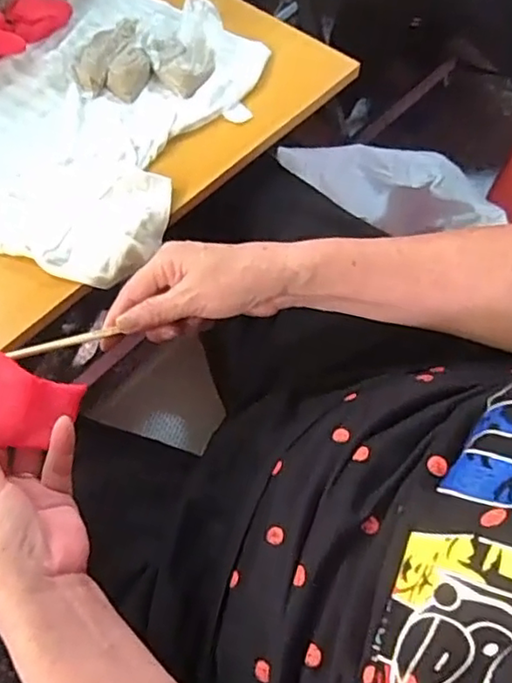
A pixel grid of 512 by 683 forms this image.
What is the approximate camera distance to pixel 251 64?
1.790 feet

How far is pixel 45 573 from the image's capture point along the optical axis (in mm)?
317

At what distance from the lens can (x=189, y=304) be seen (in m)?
0.415

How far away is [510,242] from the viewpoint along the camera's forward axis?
0.411 meters

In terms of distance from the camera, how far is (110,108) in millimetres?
524

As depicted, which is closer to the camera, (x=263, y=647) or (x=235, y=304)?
(x=263, y=647)

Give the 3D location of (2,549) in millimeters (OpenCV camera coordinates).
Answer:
(-132, 107, 311)

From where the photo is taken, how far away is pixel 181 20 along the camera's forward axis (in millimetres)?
578

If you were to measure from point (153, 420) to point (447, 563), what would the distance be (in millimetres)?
382

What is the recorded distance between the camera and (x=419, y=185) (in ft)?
2.861

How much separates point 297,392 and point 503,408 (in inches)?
7.81

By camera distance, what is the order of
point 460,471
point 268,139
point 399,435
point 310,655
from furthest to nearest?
1. point 268,139
2. point 399,435
3. point 310,655
4. point 460,471

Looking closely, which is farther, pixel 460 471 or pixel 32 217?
pixel 32 217

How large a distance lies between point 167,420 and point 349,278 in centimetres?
25.2

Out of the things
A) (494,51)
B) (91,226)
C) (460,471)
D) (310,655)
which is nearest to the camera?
(460,471)

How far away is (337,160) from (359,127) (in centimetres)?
41.7

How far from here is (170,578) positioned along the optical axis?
41.4 cm

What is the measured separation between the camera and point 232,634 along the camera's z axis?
1.151ft

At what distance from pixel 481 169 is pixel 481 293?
0.872 m

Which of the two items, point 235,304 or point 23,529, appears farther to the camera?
point 235,304

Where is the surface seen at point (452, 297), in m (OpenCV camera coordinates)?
(0.123, -0.030, 0.411)

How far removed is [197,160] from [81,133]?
10.6 cm

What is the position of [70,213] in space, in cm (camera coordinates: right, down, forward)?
(-14.9, -10.3, 46.3)
